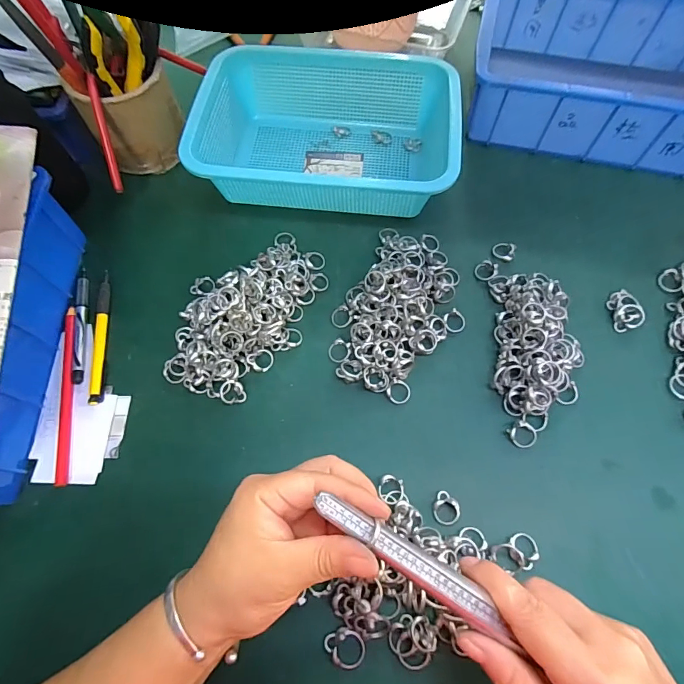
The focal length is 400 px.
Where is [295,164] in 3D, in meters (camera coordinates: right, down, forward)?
(-0.053, -0.206, 0.468)

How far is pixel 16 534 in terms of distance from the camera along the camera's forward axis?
0.324m

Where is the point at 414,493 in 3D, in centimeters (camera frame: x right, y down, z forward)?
(5.9, 12.2, 32.6)

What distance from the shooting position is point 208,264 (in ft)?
1.391

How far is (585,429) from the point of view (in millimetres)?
347

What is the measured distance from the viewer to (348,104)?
0.481 m

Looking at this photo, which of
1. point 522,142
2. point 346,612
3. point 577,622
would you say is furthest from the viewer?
point 522,142

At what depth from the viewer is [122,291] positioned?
40.4 centimetres

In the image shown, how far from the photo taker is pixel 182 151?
0.380 m

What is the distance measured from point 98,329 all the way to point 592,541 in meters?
0.464

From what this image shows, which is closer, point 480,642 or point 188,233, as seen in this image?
point 480,642

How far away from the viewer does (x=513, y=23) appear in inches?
20.58

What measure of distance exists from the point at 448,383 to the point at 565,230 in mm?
230

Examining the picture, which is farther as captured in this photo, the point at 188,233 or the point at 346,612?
the point at 188,233

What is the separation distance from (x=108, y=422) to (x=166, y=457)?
0.063 metres

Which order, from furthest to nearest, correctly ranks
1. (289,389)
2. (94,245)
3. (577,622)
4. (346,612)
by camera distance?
1. (94,245)
2. (289,389)
3. (346,612)
4. (577,622)

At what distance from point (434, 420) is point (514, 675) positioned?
179mm

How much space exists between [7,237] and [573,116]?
544mm

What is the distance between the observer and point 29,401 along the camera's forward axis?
35.0 centimetres

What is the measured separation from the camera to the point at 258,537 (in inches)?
8.30

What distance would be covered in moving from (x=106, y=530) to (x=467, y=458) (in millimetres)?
296

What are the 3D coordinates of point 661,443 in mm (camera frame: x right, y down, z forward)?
(271, 86, 342)
